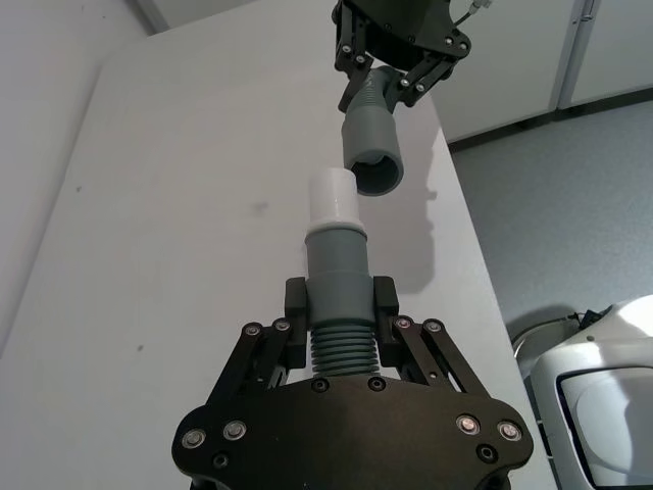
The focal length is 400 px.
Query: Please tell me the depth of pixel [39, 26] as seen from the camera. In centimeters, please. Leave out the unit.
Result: 56.6
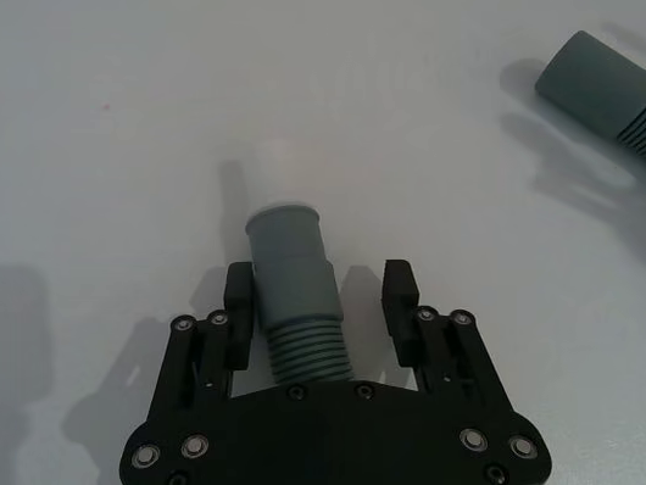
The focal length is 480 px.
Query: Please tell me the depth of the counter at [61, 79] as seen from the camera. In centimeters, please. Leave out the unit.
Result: 18.4
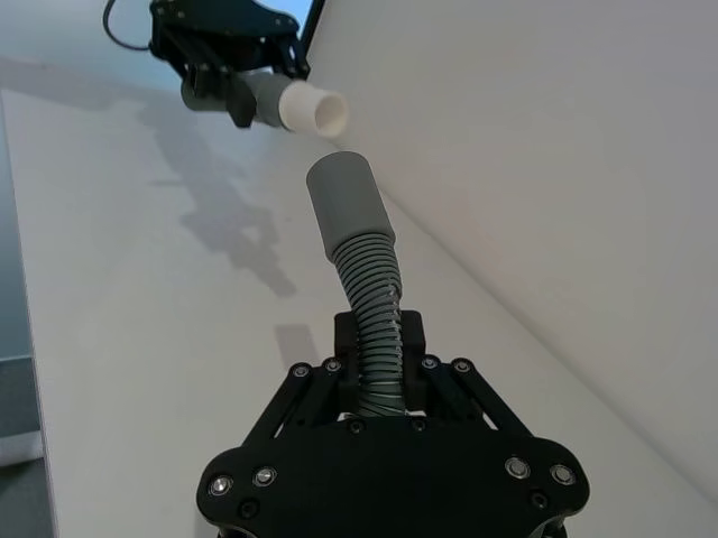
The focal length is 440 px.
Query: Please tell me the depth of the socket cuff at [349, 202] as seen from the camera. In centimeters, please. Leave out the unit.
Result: 17.8
